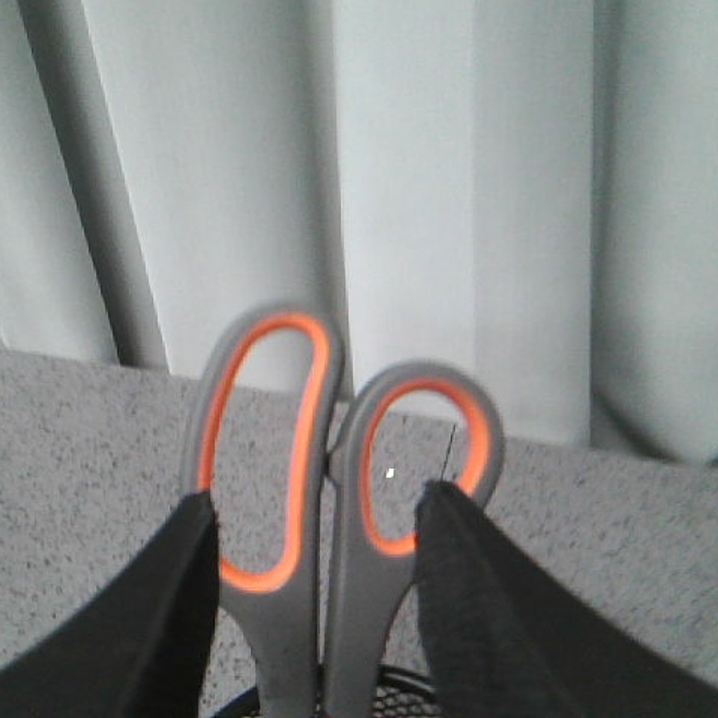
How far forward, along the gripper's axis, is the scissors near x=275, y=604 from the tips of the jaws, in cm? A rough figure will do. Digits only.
4

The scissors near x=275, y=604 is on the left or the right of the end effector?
left

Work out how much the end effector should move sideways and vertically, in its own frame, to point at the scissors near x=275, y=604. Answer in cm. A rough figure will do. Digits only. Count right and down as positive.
-1, 4

